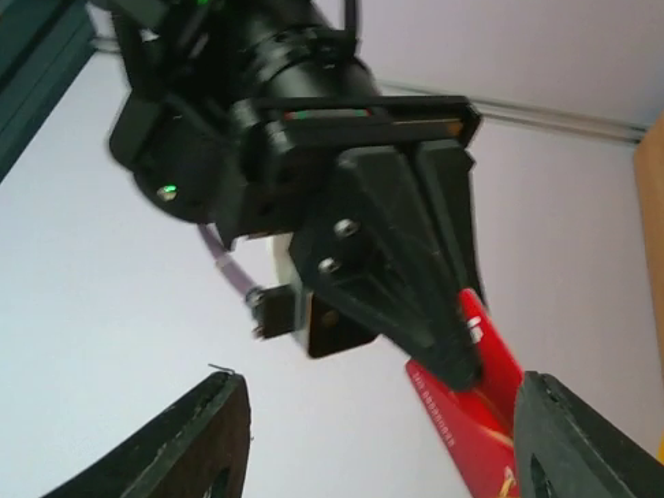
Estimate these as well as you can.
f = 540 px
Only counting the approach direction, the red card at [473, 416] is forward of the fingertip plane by 0.05 meters.
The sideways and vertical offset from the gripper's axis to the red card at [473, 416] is 0.03 meters right and 0.05 meters down.
